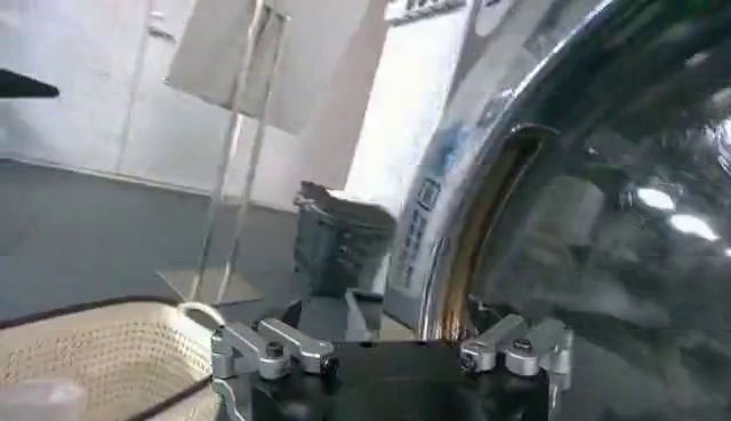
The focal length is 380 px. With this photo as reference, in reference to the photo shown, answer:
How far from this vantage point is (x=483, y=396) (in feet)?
0.406
